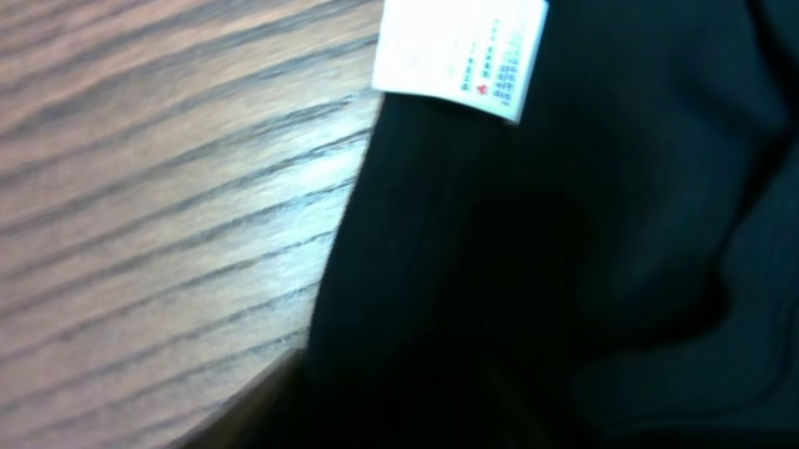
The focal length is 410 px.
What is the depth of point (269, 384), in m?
0.07
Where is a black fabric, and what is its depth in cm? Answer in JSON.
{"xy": [567, 247], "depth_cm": 9.1}
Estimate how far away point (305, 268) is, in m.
0.10
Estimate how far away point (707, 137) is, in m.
0.09
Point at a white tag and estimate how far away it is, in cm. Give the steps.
Pixel: (458, 44)
Opposite edges: (381, 25), (533, 62)
Span in pixels = √((533 - 381)² + (62 - 25)²) = 156 px
True span ≈ 3.5 cm
Depth = focal length · true span / span in pixels = 410 · 3.5 / 156 = 9.2 cm
